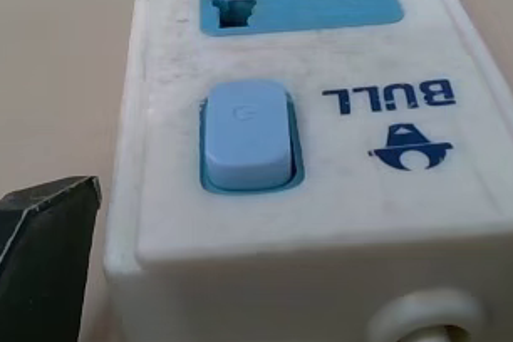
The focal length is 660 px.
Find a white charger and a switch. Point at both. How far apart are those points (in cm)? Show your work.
White charger: at (341, 193), depth ≈ 7.9 cm
Switch: at (247, 156), depth ≈ 7.9 cm
Difference in the image plane ≈ 1.2 cm
Depth difference = 7.9 - 7.9 = 0.0 cm
Distance = √(difference in the image plane² + depth difference²) = √(1.2² + 0.0²) = 1.2 cm
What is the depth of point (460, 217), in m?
0.075
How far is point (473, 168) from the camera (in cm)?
8.0
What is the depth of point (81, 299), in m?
0.095
